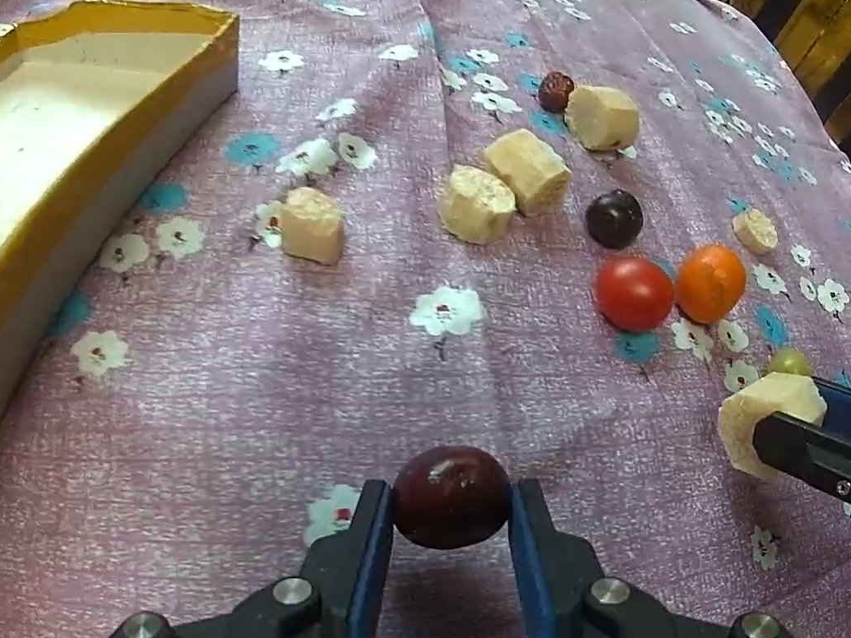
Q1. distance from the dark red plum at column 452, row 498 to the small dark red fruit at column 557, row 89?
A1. 25 cm

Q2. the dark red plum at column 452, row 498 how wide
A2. 3 cm

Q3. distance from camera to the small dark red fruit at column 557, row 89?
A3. 25 cm

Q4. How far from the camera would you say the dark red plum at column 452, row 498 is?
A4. 11 cm

